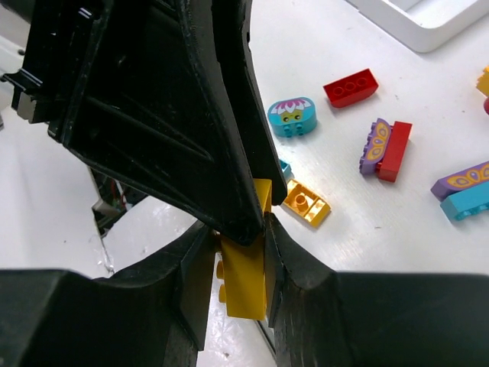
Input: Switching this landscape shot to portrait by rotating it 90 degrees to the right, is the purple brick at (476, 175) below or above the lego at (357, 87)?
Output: below
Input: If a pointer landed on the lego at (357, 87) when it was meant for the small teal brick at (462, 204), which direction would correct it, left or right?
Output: right
